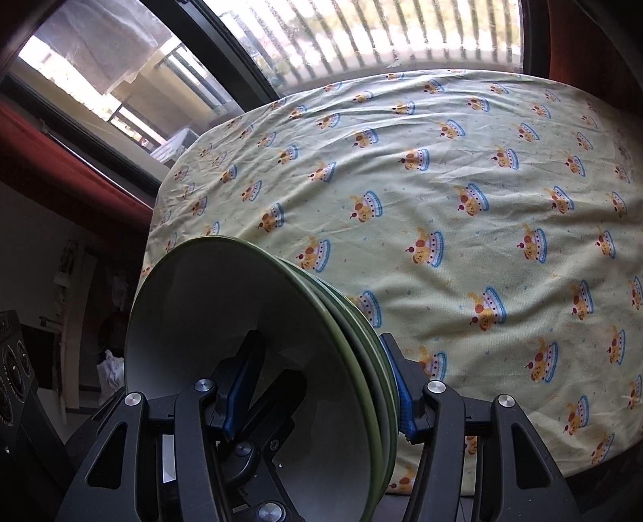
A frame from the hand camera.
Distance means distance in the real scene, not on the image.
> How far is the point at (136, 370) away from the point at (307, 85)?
74.2 centimeters
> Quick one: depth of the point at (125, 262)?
110.3 centimeters
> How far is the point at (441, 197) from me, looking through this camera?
23.4 centimeters
